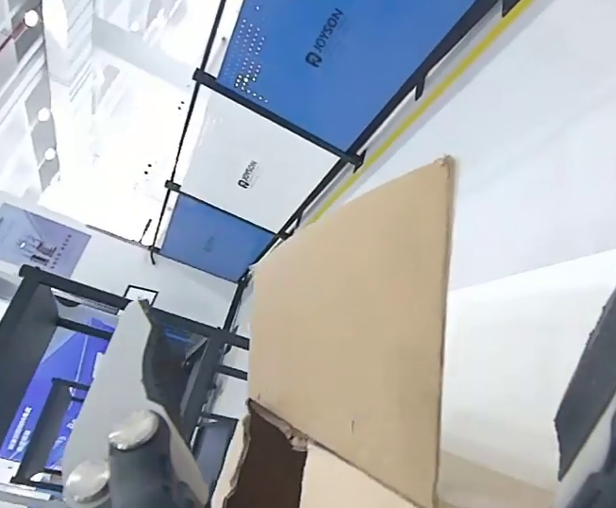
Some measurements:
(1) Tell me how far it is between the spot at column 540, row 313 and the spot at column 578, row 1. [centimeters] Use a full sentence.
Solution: The direct distance between the spot at column 540, row 313 and the spot at column 578, row 1 works out to 166cm.
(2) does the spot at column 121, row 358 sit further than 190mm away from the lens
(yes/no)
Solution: No
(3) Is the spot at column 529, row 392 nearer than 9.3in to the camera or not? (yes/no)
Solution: No
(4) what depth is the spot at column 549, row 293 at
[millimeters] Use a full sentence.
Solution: The estimated depth of the spot at column 549, row 293 from the camera is 331mm.
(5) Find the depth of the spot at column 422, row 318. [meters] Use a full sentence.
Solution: The depth of the spot at column 422, row 318 is 0.15m.
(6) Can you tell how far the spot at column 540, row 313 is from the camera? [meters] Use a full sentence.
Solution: In this image, the depth of the spot at column 540, row 313 is roughly 0.33m.
